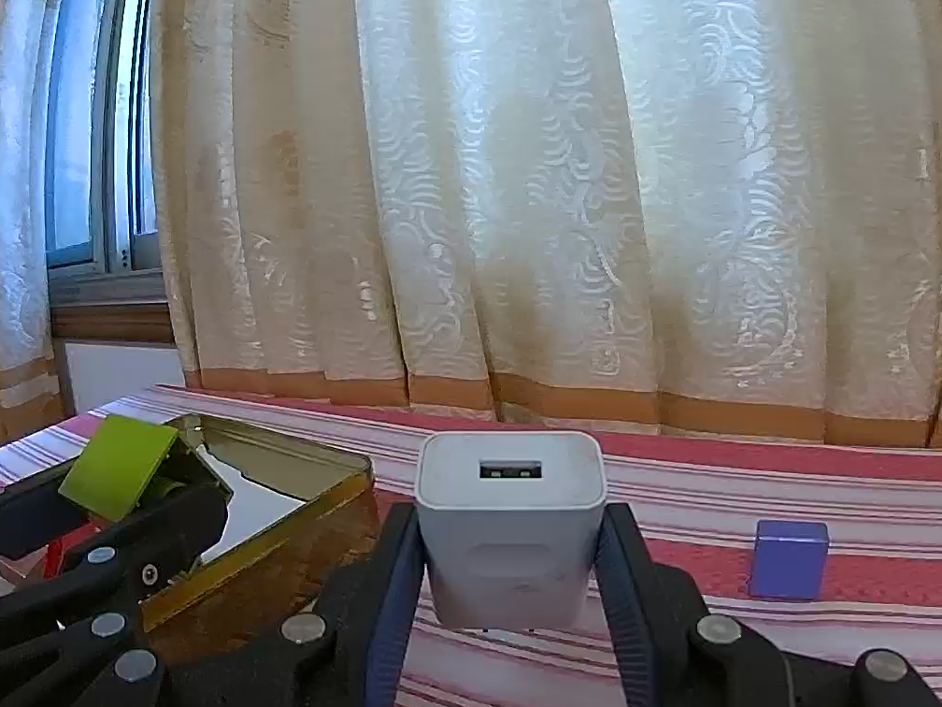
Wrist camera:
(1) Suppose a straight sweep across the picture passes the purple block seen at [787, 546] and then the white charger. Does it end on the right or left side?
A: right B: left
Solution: B: left
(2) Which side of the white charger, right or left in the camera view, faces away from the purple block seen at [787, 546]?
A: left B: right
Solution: A: left
